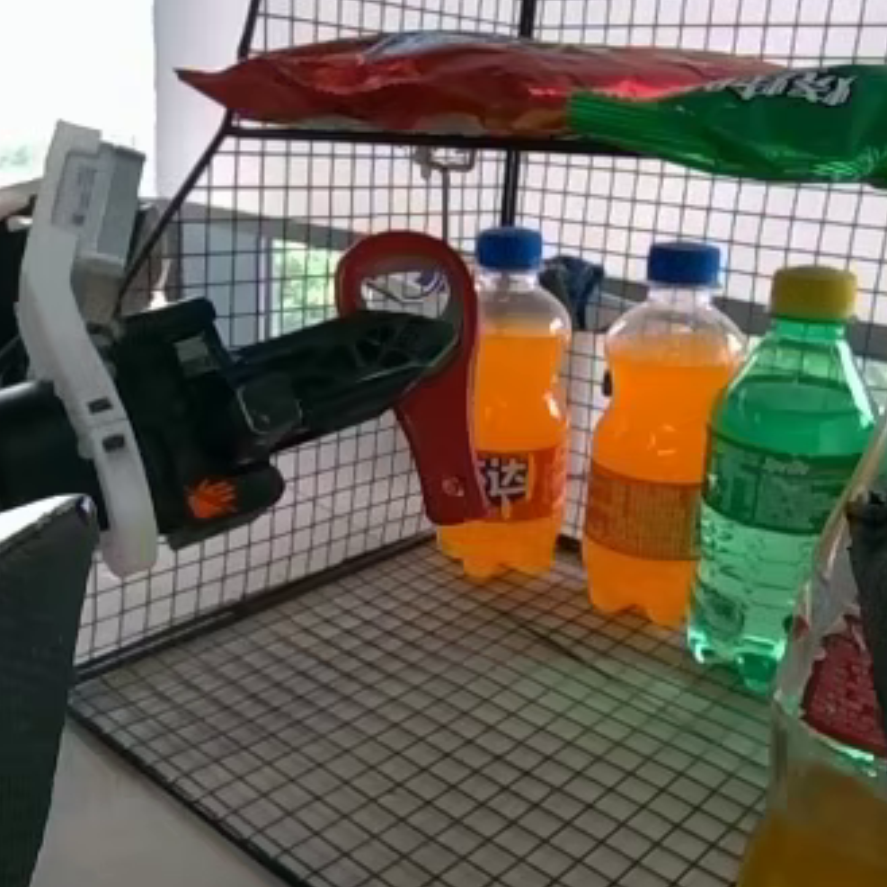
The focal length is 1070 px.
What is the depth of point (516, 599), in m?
0.48
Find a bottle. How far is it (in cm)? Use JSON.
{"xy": [793, 419], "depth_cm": 37.0}
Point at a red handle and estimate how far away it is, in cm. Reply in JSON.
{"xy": [435, 416], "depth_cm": 34.2}
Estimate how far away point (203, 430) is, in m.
0.28
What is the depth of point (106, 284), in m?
0.28
